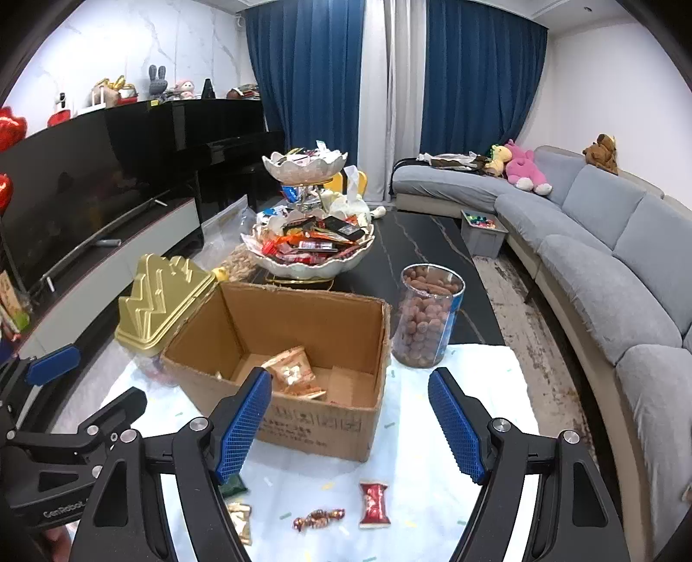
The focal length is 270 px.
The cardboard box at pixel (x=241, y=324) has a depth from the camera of 38.0 centimeters.
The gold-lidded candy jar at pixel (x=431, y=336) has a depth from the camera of 37.8 centimeters.
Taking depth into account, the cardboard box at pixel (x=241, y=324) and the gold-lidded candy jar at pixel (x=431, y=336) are 28.4 centimeters apart.
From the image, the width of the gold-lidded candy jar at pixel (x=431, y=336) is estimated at 8.5 centimeters.
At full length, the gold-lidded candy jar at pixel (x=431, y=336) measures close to 16.7 centimeters.
